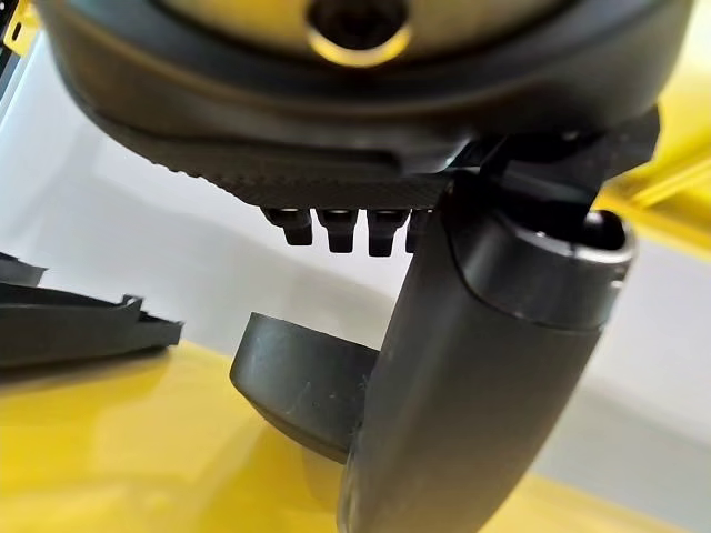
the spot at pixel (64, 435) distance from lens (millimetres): 143
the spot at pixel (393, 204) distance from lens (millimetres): 82
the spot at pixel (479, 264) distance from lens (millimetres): 60
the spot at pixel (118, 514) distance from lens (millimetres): 109
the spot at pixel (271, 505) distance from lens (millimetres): 131
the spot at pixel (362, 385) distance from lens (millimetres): 106
